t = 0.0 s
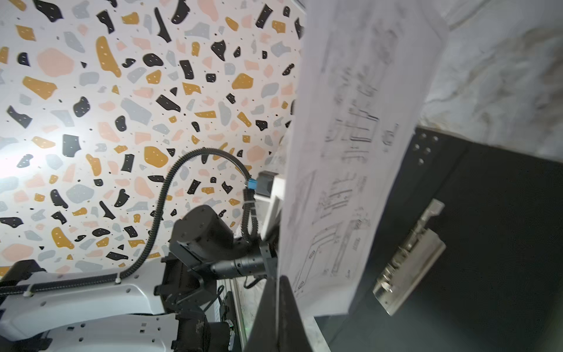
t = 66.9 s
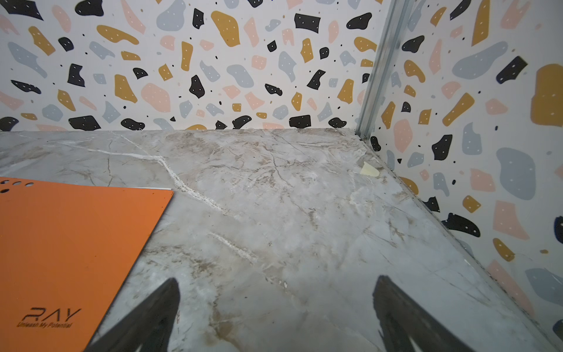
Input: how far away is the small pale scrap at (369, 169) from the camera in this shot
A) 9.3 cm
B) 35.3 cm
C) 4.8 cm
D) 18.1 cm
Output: B
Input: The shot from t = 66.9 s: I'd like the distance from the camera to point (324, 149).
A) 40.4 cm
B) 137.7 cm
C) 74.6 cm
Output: A
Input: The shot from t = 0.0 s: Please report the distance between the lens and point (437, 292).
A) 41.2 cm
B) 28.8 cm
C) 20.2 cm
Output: C
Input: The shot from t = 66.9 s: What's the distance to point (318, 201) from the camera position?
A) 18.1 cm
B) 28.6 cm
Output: B
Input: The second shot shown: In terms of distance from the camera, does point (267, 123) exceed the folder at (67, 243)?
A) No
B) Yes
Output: B
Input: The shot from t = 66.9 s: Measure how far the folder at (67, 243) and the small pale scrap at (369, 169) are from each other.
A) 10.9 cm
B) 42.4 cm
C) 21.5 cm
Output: B
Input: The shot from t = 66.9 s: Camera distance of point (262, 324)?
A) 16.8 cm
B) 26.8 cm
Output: A
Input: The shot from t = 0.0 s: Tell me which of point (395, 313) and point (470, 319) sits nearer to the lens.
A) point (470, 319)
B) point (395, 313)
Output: A
